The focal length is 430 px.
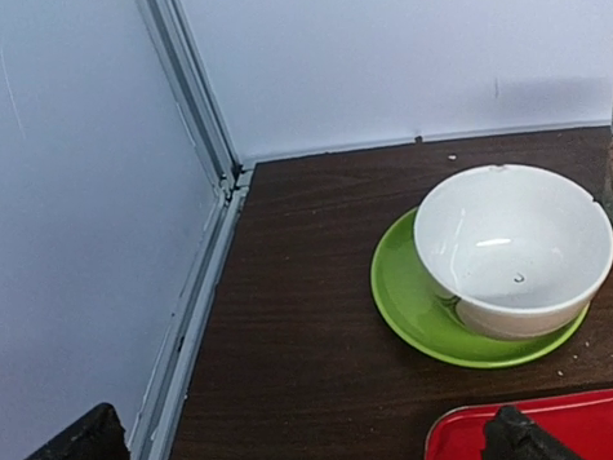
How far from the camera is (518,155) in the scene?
1.247ft

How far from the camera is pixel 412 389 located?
24.1 cm

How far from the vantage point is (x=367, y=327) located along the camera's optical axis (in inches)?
11.11

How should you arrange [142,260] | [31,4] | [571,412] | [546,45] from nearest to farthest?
[571,412] < [31,4] < [142,260] < [546,45]

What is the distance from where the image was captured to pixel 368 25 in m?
0.387

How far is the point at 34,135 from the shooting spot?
228 millimetres

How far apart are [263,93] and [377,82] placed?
122 millimetres

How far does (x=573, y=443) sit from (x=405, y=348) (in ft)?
0.394

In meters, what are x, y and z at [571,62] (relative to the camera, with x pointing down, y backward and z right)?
(-0.172, -0.376, 0.280)

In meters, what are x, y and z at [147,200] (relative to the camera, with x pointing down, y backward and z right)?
(-0.024, -0.354, -0.136)

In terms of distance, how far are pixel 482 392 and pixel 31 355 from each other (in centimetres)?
26.0

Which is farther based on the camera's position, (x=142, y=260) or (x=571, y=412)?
(x=142, y=260)

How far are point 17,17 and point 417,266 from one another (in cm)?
31.4

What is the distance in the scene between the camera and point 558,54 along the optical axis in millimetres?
373

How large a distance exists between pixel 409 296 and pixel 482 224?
68mm

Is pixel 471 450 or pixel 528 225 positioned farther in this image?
pixel 528 225

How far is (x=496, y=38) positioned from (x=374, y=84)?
136mm

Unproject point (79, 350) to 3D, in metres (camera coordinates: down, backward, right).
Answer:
(0.080, -0.248, -0.146)

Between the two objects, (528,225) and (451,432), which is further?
(528,225)

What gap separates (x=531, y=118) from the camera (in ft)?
1.395

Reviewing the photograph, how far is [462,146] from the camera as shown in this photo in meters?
0.412

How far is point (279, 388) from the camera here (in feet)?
0.861

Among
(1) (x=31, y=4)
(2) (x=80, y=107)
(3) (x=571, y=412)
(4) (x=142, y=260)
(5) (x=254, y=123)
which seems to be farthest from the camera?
(5) (x=254, y=123)
